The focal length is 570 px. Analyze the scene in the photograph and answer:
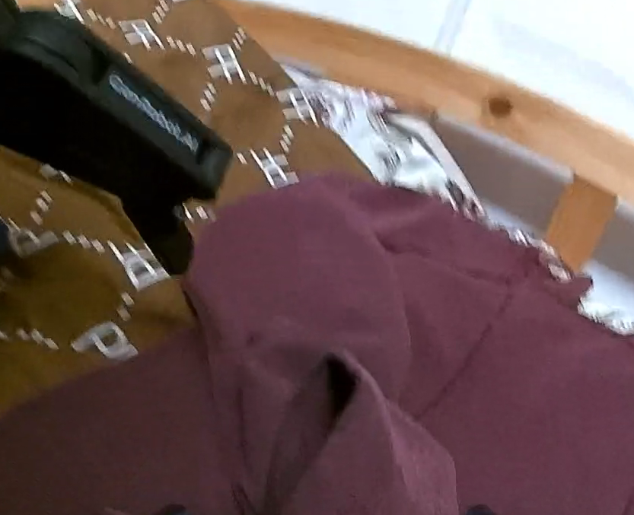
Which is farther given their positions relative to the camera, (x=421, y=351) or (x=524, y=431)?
(x=421, y=351)

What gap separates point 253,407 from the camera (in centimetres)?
24.2

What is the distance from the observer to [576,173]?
474mm

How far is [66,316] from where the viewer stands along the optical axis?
0.900 feet

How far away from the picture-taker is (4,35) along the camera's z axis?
11.9 cm

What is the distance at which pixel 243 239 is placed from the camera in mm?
344

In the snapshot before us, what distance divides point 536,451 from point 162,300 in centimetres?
21.3

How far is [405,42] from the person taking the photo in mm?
535

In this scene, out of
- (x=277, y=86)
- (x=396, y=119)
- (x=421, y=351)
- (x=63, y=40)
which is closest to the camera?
(x=63, y=40)

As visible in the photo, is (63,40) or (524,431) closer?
(63,40)

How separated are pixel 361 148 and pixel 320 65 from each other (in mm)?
140

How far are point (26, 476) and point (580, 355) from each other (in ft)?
0.961

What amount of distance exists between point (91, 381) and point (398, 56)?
1.415 ft

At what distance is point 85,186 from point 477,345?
0.253 meters

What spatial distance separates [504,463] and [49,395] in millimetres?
213

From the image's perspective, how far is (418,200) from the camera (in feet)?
1.482

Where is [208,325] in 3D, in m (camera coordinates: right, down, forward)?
(-0.056, 0.034, 0.290)

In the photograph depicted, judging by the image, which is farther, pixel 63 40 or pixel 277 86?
pixel 277 86

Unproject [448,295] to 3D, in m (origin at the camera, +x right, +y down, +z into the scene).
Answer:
(0.078, 0.021, 0.333)

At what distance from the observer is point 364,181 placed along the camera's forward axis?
449 mm

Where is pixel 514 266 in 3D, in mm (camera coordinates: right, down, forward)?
(154, 3, 429)

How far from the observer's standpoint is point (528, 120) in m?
0.487

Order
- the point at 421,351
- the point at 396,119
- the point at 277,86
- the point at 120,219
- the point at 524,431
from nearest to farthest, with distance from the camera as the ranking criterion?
the point at 524,431 < the point at 421,351 < the point at 120,219 < the point at 277,86 < the point at 396,119
